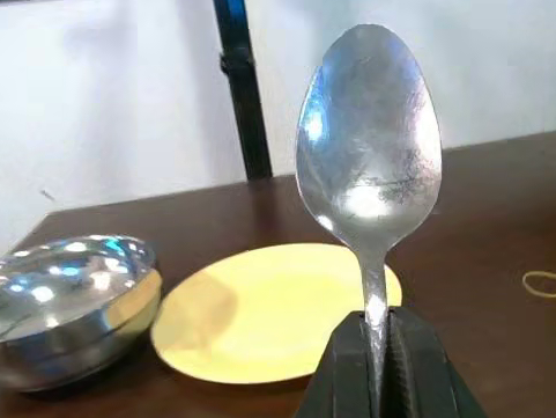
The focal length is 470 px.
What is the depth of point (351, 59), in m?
0.126
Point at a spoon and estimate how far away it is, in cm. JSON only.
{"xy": [368, 154], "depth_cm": 12.4}
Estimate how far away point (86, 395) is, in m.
0.335
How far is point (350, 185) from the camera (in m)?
0.125
